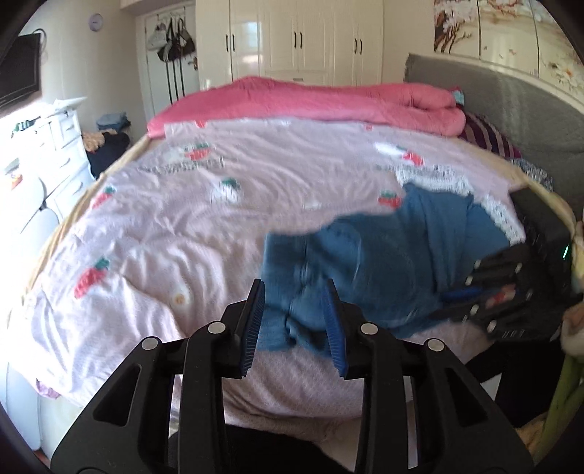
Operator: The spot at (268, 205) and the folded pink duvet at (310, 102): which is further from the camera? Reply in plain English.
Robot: Of the spot at (268, 205) and the folded pink duvet at (310, 102), the one with the larger depth is the folded pink duvet at (310, 102).
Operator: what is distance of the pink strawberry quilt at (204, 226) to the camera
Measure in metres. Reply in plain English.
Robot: In this image, the depth of the pink strawberry quilt at (204, 226) is roughly 0.313 m.
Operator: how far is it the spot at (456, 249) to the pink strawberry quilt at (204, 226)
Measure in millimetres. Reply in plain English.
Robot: The direct distance between the spot at (456, 249) and the pink strawberry quilt at (204, 226) works out to 364 mm.
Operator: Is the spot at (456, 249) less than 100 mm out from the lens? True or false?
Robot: false
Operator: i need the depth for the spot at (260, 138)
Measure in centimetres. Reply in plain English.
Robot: The depth of the spot at (260, 138) is 60.4 cm.
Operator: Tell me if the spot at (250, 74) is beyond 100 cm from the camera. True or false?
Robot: true
